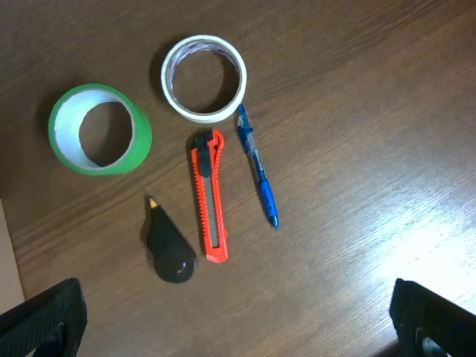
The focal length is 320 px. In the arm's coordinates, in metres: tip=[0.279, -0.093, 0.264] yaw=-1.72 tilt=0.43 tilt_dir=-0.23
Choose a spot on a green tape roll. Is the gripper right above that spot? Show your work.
Green tape roll: at (83, 97)
Going straight down, the gripper lands at: (233, 208)
Gap right in the picture ≈ -0.154 m
Gap up in the picture ≈ 0.115 m
Picture right, in the arm's axes = (cos(yaw), sin(yaw)) = (cos(-1.72), sin(-1.72)) = (-0.149, -0.989)
Picture up, in the arm's axes = (-sin(yaw), cos(yaw)) = (0.989, -0.149)
Move = gap right × picture right + gap up × picture up = -0.154 × (-0.149, -0.989) + 0.115 × (0.989, -0.149) = (0.137, 0.135) m
New position = tip + move = (0.279, -0.093) + (0.137, 0.135) = (0.416, 0.042) m
Distance to move = √(0.137² + 0.135²) = 0.192 m
Lined up (within 0.02 m)? 0.192 ≥ 0.02, so no
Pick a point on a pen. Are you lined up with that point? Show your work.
Pen: at (245, 129)
Going straight down, the gripper lands at: (233, 208)
Gap right in the picture ≈ 0.013 m
Gap up in the picture ≈ 0.089 m
Picture right, in the arm's axes = (cos(yaw), sin(yaw)) = (cos(-1.72), sin(-1.72)) = (-0.149, -0.989)
Picture up, in the arm's axes = (-sin(yaw), cos(yaw)) = (0.989, -0.149)
Move = gap right × picture right + gap up × picture up = 0.013 × (-0.149, -0.989) + 0.089 × (0.989, -0.149) = (0.086, -0.026) m
New position = tip + move = (0.279, -0.093) + (0.086, -0.026) = (0.365, -0.119) m
Distance to move = √(0.086² + (-0.026)²) = 0.090 m
Lined up (within 0.02 m)? 0.090 ≥ 0.02, so no
